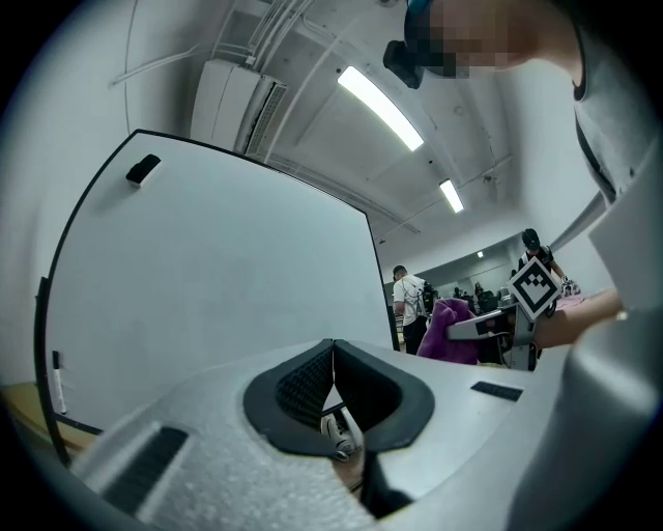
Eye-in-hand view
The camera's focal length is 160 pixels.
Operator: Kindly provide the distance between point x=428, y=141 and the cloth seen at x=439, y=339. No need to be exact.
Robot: 2.8 m
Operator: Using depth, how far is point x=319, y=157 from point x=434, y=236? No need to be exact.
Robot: 3.8 m
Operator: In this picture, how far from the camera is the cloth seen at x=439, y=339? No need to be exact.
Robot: 0.2 m
